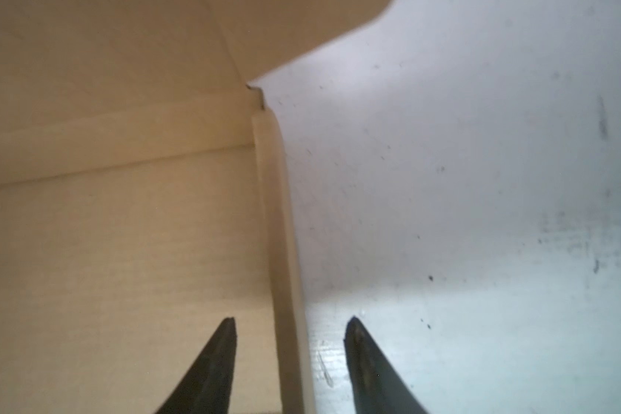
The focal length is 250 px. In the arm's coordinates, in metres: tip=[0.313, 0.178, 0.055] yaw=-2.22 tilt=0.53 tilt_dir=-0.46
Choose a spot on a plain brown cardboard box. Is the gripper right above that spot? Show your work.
Plain brown cardboard box: pixel (103, 335)
Spot straight below the gripper: (298, 289)
Gap right in the image: about -0.115 m
Gap up in the image: about -0.028 m
Image right, in the arm's axes = (cos(yaw), sin(yaw)) = (cos(-2.22), sin(-2.22)) = (-0.605, -0.797)
Image up, in the arm's axes = (-sin(yaw), cos(yaw)) = (0.797, -0.605)
Move = gap right * image right + gap up * image up = -0.115 * (-0.605, -0.797) + (-0.028) * (0.797, -0.605) = (0.047, 0.109) m
Goal = tip + move = (0.313, 0.178) + (0.047, 0.109) = (0.360, 0.287) m
Distance to move = sqrt(0.047^2 + 0.109^2) = 0.119 m
Lined up (within 0.02 m)? 0.119 >= 0.02, so no
